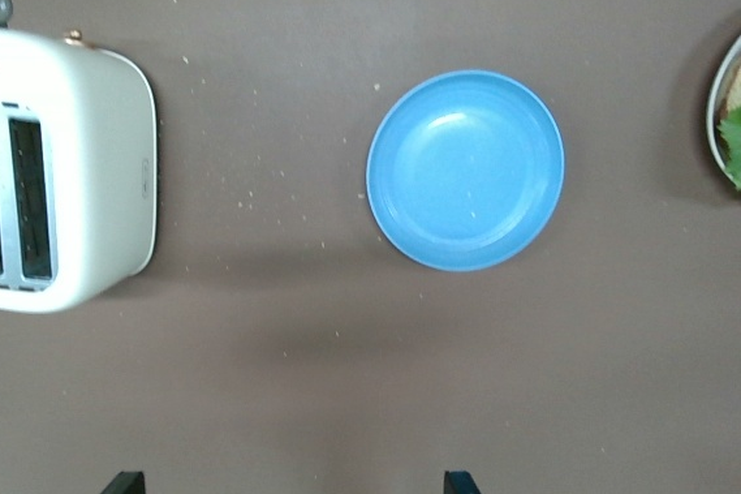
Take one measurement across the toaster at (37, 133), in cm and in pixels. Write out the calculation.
Real size ≈ 21.4 cm
Edge pixels: (31, 34), (50, 311)
Size in pixels = √((50 - 31)² + (311 - 34)²) = 278 px
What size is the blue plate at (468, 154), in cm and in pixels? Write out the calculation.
Real size ≈ 20.0 cm
Edge pixels: (465, 71), (465, 270)
Size in pixels = 270 - 71 = 199 px
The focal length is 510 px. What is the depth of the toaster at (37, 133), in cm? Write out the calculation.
Depth = focal length × real size / size in pixels = 510 × 21.4 / 278 = 39.3 cm
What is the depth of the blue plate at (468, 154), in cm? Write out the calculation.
Depth = focal length × real size / size in pixels = 510 × 20.0 / 199 = 51.3 cm
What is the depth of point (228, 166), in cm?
54.1
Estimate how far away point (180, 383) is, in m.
0.625
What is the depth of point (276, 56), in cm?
50.6
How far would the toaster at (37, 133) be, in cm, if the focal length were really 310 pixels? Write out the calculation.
Depth = focal length × real size / size in pixels = 310 × 21.4 / 278 = 23.9 cm
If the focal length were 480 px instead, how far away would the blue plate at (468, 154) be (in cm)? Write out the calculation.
Depth = focal length × real size / size in pixels = 480 × 20.0 / 199 = 48.2 cm
